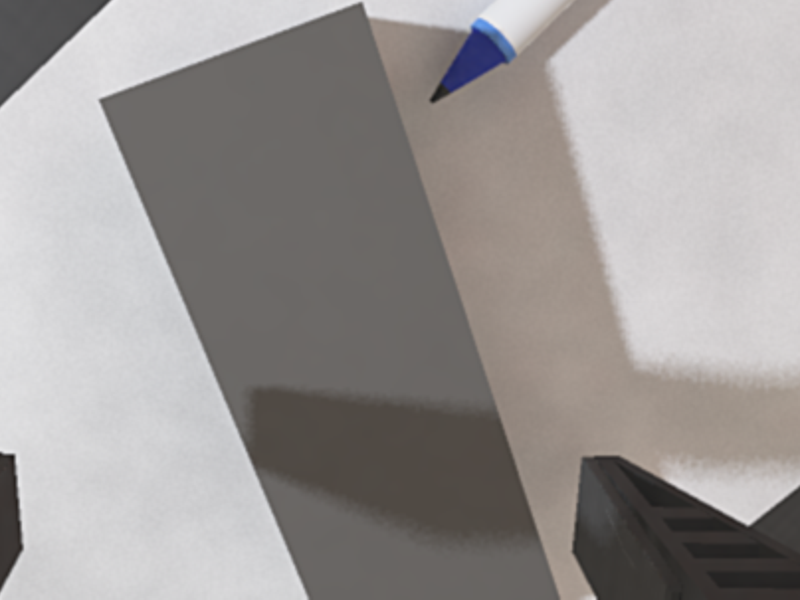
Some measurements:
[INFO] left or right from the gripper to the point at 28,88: left
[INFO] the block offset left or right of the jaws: right 6 mm
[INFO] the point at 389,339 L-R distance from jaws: right 17 mm
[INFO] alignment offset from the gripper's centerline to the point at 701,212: right 96 mm / up 23 mm
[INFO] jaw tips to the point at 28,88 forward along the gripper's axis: 74 mm
